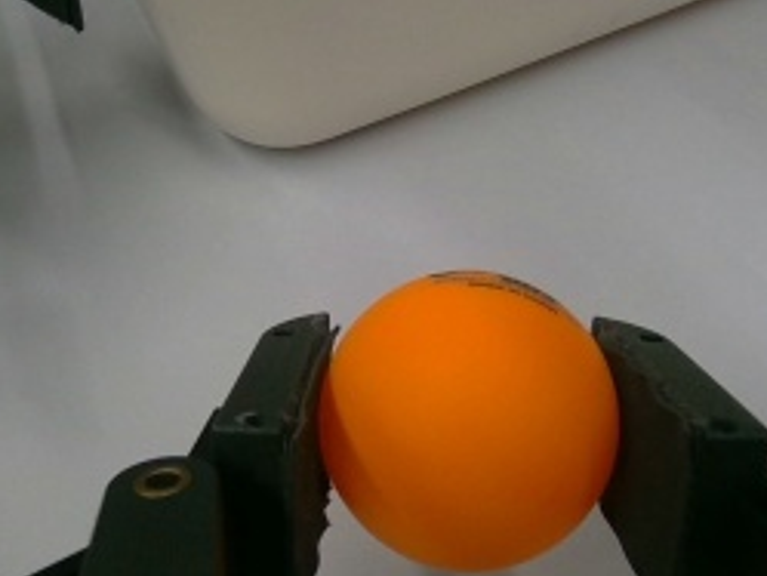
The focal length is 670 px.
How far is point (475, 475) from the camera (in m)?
0.06
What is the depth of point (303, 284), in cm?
18.3
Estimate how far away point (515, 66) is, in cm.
21.6
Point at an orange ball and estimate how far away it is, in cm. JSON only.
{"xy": [469, 429], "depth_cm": 6.5}
